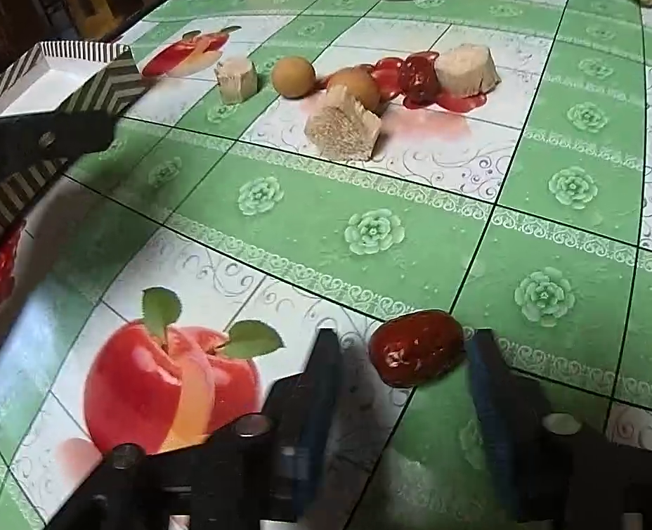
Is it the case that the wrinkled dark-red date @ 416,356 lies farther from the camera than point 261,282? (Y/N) N
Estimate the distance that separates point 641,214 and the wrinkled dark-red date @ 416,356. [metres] Measured in 3D, the distance from point 641,214 to the wrinkled dark-red date @ 416,356 is 0.108 metres.
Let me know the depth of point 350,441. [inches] The depth of point 350,441 is 4.8 inches.
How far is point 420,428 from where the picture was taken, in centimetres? The estimated depth of point 420,428 from the camera is 11.8 centimetres.
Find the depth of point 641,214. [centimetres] The range from the camera to point 641,214 is 13.5 centimetres.
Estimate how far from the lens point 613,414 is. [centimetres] The depth of point 613,414 is 10.3 centimetres.
